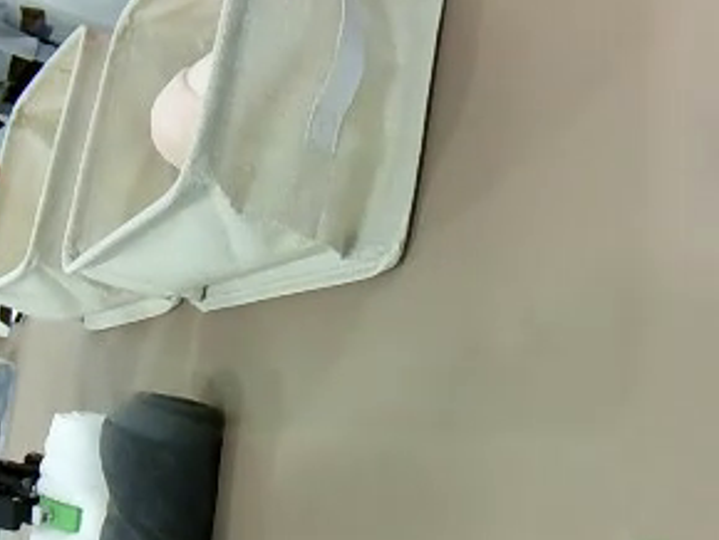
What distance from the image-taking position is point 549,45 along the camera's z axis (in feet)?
1.41

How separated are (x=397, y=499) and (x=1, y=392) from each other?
1.94m

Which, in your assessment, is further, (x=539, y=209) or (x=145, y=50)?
(x=145, y=50)

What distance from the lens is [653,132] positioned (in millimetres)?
360

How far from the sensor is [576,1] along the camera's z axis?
42.0 cm

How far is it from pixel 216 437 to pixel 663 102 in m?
0.39

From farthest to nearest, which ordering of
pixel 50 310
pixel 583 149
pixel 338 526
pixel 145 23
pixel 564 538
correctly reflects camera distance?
pixel 50 310
pixel 145 23
pixel 338 526
pixel 583 149
pixel 564 538

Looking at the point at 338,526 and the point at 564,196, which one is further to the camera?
the point at 338,526

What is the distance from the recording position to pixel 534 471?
0.37 m

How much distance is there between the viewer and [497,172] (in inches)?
17.25

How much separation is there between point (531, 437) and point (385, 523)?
10.9cm

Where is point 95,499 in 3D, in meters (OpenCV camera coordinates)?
(-0.223, 0.189, 0.716)

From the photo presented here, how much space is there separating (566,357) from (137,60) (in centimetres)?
46.5

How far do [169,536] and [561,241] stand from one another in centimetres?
33.9

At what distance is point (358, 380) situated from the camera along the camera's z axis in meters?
0.50

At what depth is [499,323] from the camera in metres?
0.41

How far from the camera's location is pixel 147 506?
57.3cm

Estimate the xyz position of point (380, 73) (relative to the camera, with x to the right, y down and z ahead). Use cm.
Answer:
(1.2, -11.2, 50.3)

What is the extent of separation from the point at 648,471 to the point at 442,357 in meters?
0.14

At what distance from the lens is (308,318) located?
558 millimetres

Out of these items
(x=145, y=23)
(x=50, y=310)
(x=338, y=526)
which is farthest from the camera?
(x=50, y=310)

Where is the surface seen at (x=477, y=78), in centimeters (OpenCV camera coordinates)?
(6.2, -10.3, 47.1)
